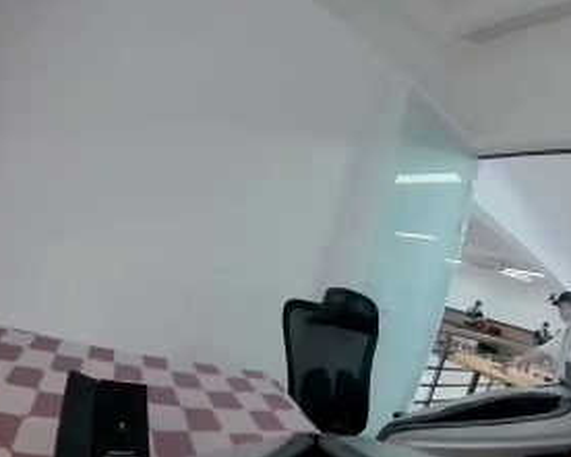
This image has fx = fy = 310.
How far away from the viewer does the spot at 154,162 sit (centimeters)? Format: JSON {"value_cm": 127.6}
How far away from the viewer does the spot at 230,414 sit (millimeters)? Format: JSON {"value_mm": 579}
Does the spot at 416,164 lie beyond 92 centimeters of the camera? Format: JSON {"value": true}
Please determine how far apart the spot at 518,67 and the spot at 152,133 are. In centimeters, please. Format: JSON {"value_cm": 261.4}
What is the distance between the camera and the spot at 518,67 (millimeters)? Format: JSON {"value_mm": 2001}
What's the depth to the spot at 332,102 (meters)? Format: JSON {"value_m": 1.655}
